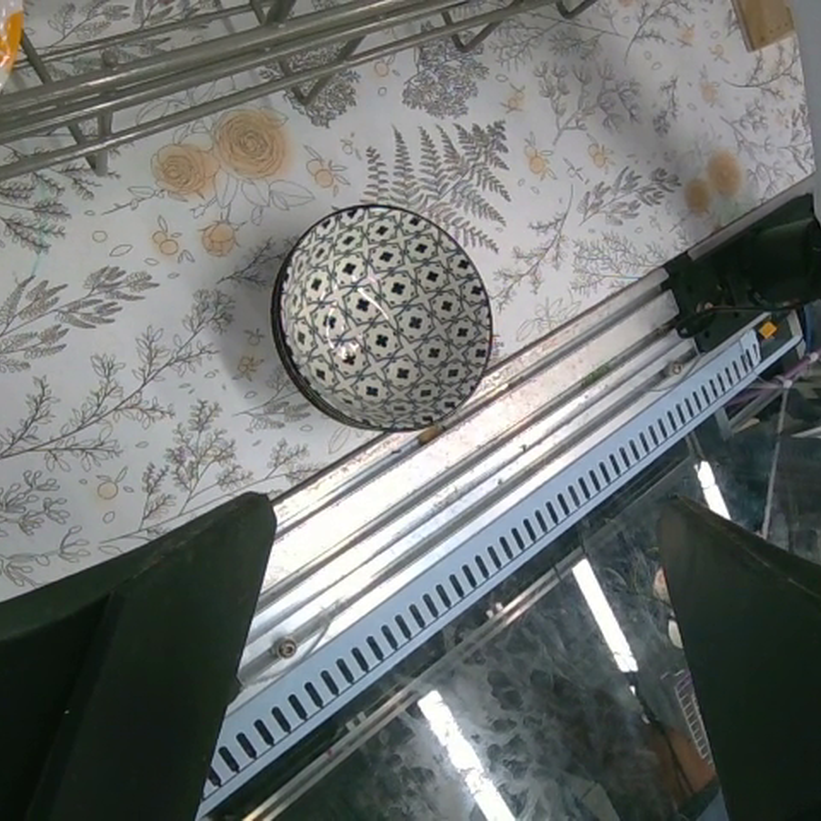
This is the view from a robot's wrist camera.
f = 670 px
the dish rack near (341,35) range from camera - 239 millimetres
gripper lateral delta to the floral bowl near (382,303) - 51 millimetres left
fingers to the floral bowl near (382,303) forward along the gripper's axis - 212 millimetres
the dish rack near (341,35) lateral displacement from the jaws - 46 millimetres left
